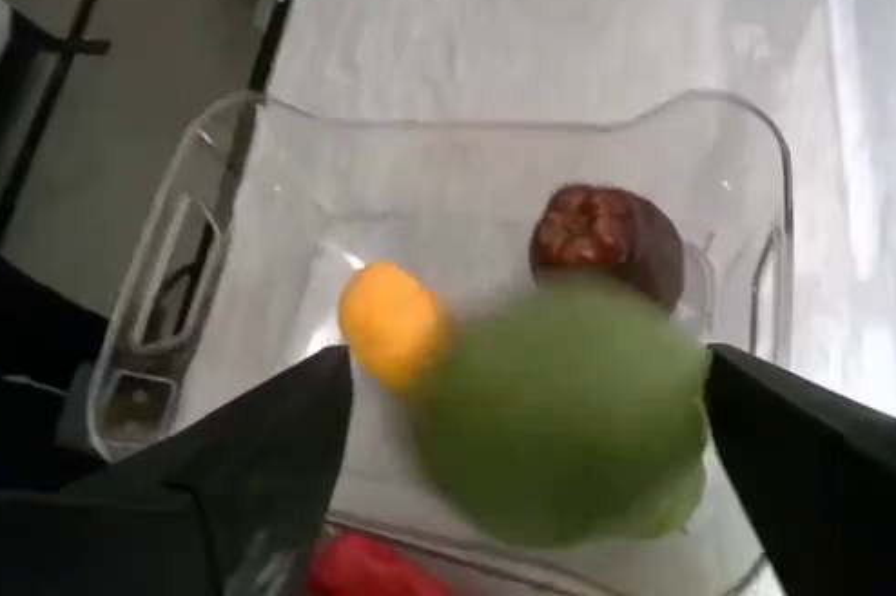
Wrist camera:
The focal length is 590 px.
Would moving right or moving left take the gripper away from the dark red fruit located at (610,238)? left
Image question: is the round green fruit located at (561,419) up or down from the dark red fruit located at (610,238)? down
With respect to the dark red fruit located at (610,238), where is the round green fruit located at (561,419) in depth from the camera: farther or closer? closer
